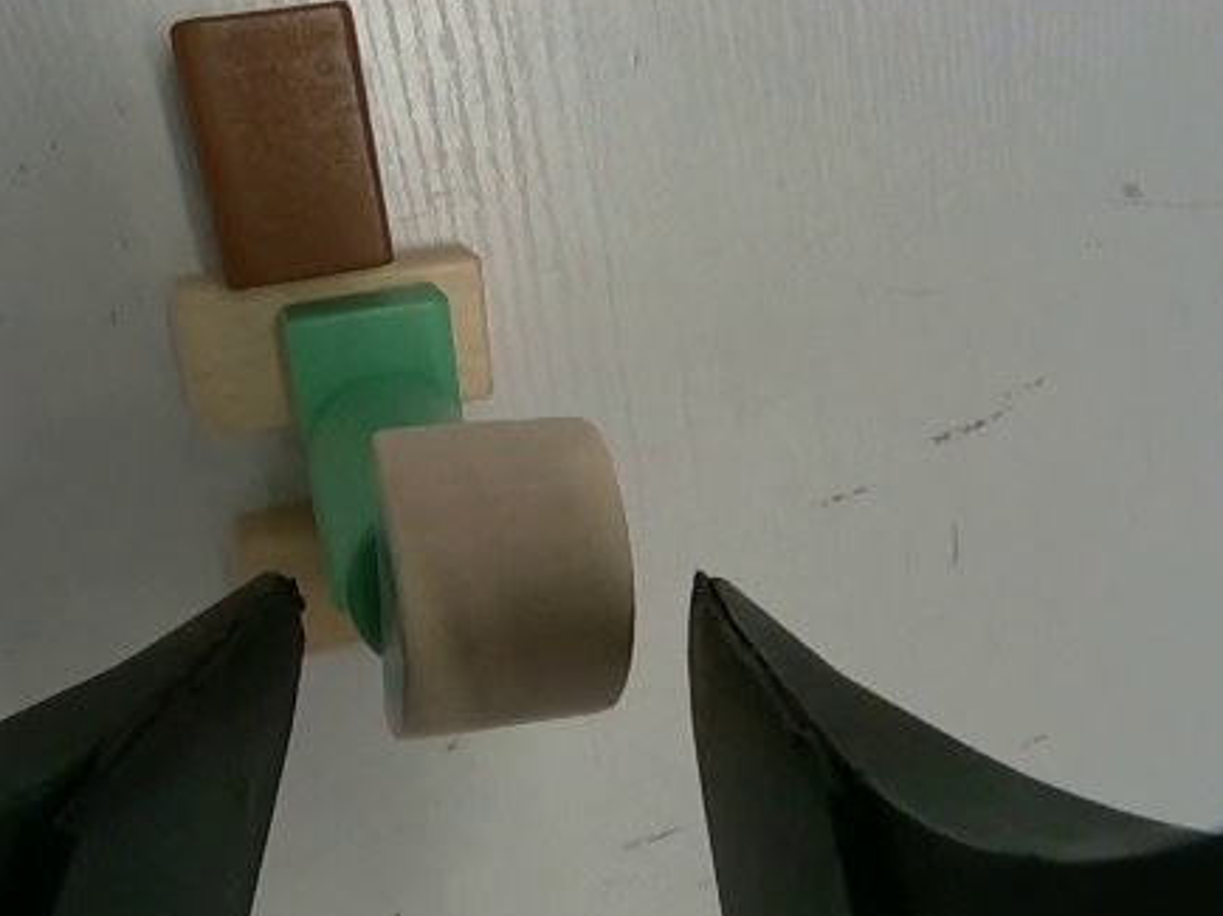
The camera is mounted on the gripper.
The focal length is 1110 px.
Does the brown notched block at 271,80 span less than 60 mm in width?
yes
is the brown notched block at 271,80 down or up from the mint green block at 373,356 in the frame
up
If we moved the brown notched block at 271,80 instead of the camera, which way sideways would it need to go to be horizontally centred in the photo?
right
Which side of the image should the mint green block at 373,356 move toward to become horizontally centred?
right
